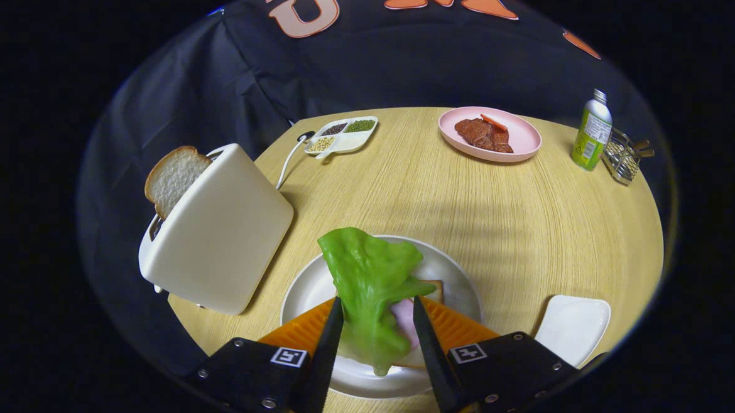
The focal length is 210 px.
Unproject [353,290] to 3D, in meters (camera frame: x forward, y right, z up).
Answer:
(0.134, -0.011, -0.068)

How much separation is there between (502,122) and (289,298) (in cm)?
52.1

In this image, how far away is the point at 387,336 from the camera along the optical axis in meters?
0.113

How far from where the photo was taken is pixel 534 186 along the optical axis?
9.14 inches

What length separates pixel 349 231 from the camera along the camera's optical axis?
0.159 m

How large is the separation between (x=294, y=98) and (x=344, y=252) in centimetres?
96.2

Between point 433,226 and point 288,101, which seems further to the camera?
point 288,101

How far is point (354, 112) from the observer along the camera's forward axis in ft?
1.937

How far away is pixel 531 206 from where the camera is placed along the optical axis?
21.5cm

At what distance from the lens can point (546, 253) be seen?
16.9cm

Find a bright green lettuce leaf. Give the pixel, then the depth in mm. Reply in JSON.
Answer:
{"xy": [370, 290], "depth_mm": 133}

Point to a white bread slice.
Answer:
[172,177]

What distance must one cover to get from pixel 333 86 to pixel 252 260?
76.5 cm

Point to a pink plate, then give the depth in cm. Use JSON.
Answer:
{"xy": [524, 136], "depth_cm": 29.4}

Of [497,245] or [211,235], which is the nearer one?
[211,235]

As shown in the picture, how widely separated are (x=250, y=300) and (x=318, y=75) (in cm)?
86.5

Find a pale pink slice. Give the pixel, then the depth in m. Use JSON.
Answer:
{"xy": [404, 318], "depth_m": 0.128}

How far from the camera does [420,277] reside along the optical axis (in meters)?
0.197

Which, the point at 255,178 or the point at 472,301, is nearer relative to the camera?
the point at 472,301

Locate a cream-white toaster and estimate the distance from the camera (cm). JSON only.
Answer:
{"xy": [219, 233], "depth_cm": 19.1}

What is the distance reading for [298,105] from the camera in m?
0.834

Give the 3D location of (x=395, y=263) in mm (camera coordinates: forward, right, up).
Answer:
(148, 21, -49)

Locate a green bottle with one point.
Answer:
(592, 139)
